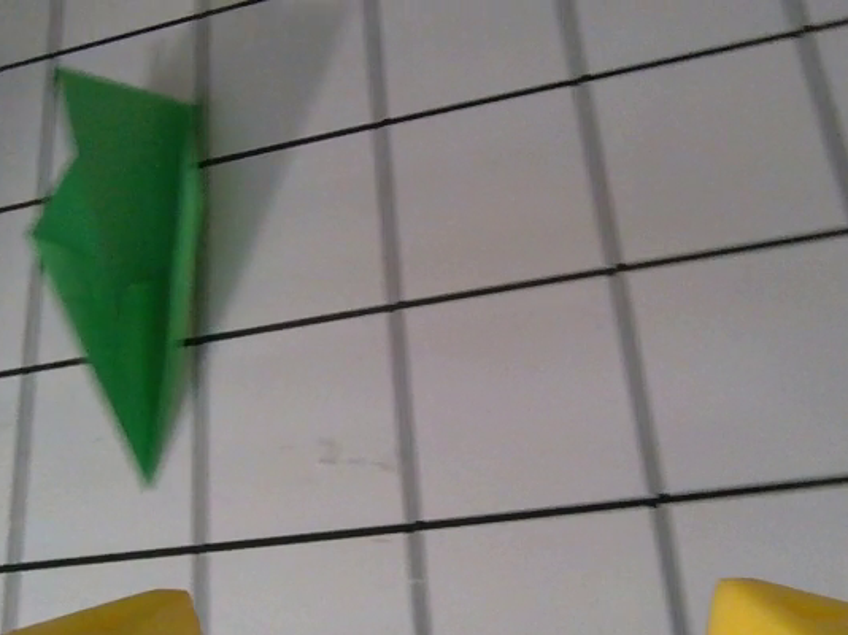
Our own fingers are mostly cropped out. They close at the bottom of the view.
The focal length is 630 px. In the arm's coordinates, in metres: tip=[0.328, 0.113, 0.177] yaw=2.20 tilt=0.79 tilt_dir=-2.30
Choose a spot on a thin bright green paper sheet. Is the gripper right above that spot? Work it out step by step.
Thin bright green paper sheet: pixel (115, 234)
Going straight down, the gripper lands at: (533, 596)
Offset right in the image ≈ -0.184 m
Offset up in the image ≈ 0.166 m
Image right, in the arm's axes = (cos(yaw), sin(yaw)) = (cos(2.20), sin(2.20)) = (-0.589, 0.808)
Image up, in the arm's axes = (-sin(yaw), cos(yaw)) = (-0.808, -0.589)
Move = offset right × image right + offset up × image up = -0.184 × (-0.589, 0.808) + 0.166 × (-0.808, -0.589) = (-0.026, -0.246) m
Goal = tip + move = (0.328, 0.113) + (-0.026, -0.246) = (0.302, -0.133) m
Distance to move = √((-0.026)² + (-0.246)²) = 0.247 m
Lined up (within 0.02 m)? 0.247 ≥ 0.02, so no
